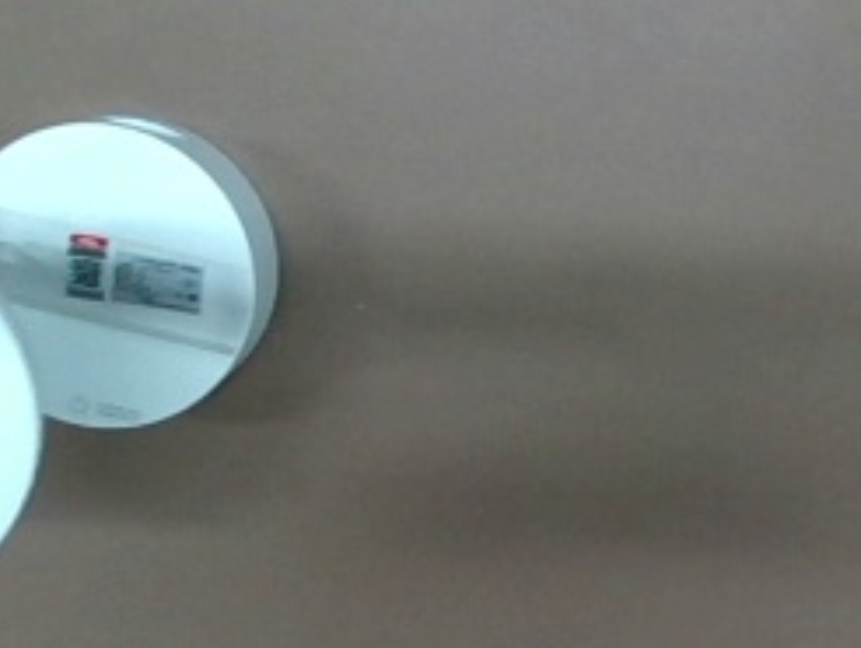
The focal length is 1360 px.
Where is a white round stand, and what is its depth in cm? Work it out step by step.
Position in the image: (117, 232)
Edges: (53, 128), (202, 394)
Size in the image = √((202 - 53)² + (394 - 128)²) = 305 px
True size ≈ 11.2 cm
Depth = focal length · true size / size in the image = 1360 · 11.2 / 305 = 49.9 cm
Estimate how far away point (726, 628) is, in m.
0.571
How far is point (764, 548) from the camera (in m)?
0.563
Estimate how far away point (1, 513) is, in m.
0.348
